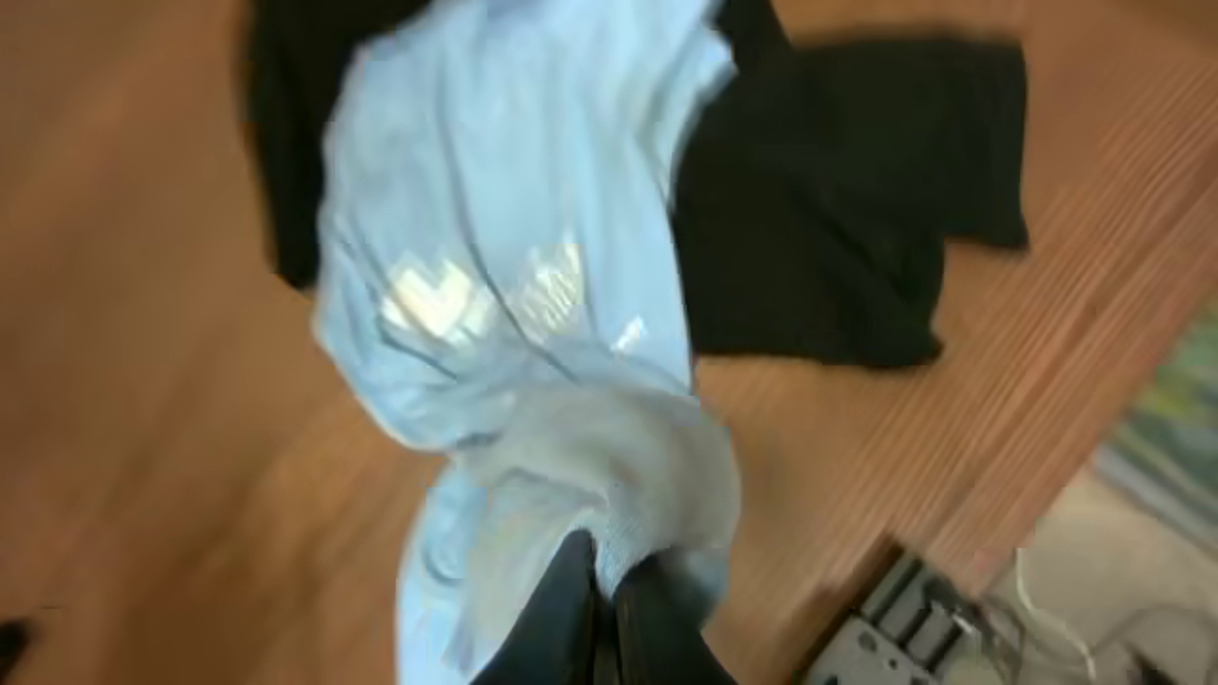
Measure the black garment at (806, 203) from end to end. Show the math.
Real size ≈ 22.5 cm
Edge pixels: (676, 205), (1018, 201)
Size in the image = √((1018 − 676)² + (205 − 201)²) = 342 px
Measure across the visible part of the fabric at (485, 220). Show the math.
Real size ≈ 25.6 cm
Edge pixels: (322, 212), (668, 230)
Size in the image = √((668 − 322)² + (230 − 212)²) = 346 px
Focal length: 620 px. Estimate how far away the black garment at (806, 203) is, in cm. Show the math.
Distance = focal length × real size / size in the image = 620 × 22.5 / 342 = 40.8 cm
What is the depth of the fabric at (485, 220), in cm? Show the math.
Distance = focal length × real size / size in the image = 620 × 25.6 / 346 = 45.9 cm
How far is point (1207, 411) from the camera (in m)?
0.387
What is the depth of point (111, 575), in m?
0.467
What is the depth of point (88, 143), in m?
0.527
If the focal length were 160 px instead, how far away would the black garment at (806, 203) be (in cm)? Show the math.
Distance = focal length × real size / size in the image = 160 × 22.5 / 342 = 10.5 cm
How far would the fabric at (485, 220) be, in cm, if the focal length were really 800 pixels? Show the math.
Distance = focal length × real size / size in the image = 800 × 25.6 / 346 = 59.2 cm
